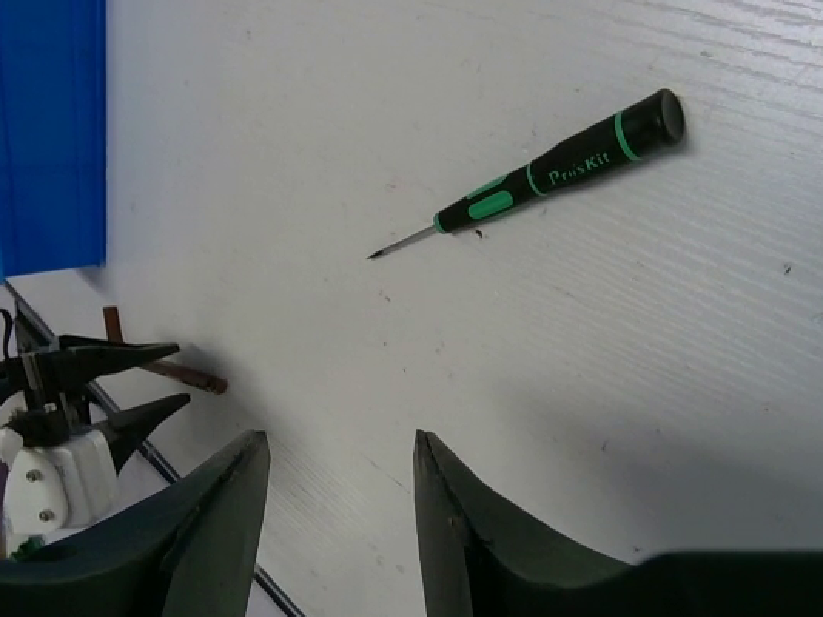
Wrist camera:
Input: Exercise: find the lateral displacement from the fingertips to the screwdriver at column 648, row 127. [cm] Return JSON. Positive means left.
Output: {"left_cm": -9.0}
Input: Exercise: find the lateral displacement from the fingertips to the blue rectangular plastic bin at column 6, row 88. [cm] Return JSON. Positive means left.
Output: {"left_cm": 23.5}
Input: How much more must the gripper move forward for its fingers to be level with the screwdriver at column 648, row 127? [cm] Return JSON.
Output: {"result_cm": 9.0}
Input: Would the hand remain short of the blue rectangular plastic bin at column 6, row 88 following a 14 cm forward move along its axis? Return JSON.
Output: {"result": true}
